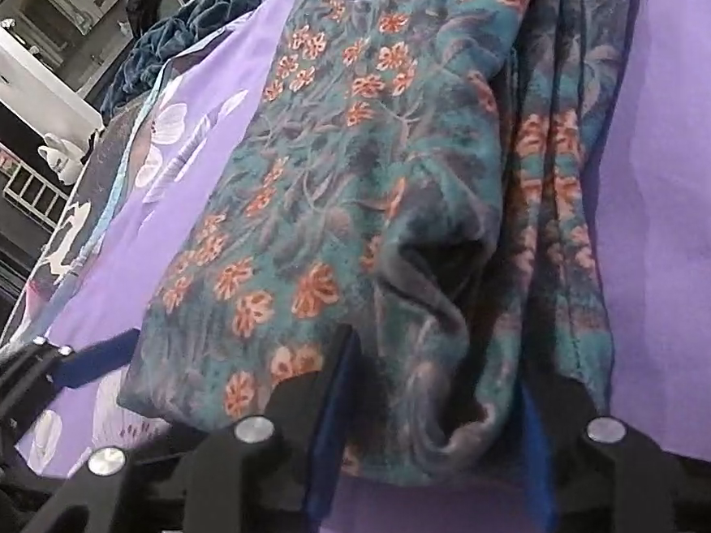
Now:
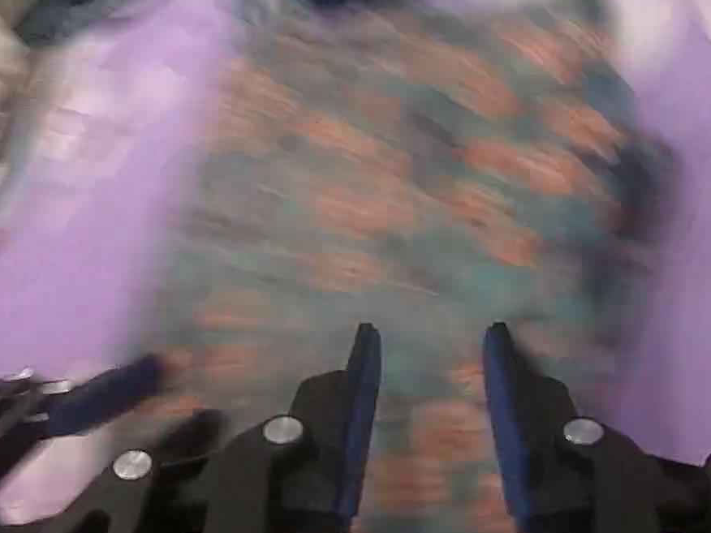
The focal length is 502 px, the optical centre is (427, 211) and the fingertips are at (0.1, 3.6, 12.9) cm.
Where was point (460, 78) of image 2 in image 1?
out of view
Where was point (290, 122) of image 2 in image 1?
[323, 57]
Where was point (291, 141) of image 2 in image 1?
[325, 68]
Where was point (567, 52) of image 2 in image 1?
out of view
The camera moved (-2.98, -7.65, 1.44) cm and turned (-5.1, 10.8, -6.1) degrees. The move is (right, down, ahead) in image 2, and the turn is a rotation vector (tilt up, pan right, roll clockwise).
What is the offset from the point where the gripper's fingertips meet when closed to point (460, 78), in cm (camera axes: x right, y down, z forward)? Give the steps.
Same point in image 1: out of view, so can't triangulate
Depth by eye ≈ 20.7 cm
Right of the camera = (x - centre x) × depth / focal length = (460 - 427) × 20.7 / 502 = 1.4 cm
Down from the camera = (y - centre y) × depth / focal length = (78 - 211) × 20.7 / 502 = -5.5 cm
Offset = (right, down, depth) - fingertips = (1.4, -5.5, 20.7) - (0.1, 3.6, 12.9) = (1.3, -9.1, 7.8) cm
Between the fingers? no
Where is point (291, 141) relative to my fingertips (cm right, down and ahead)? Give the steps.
Same point in image 1: (325, 68)
Lens distortion: small
Corrected for the turn = (325, 68) rotated by (5.1, -10.8, 6.1) degrees = (236, -8)
Parallax in y = -8 - 141 = -149 px
Pixels from centre = -8 - 211 = -219 px
Depth = (focal length × move down - pixels from centre × move ahead) / parallax = (502 × (-7.65) - (-219) × 1.44) / (-149) = (-3840.3 - (-315.36)) / (-149) = -3524.94 / (-149) = 23.7 cm
Right of the camera ≈ -6.6 cm
Down from the camera ≈ -3.4 cm
Offset = (right, down, depth) - fingertips = (-6.6, -3.4, 23.7) - (0.1, 3.6, 12.9) = (-6.7, -7.0, 10.8) cm
Between the fingers? no
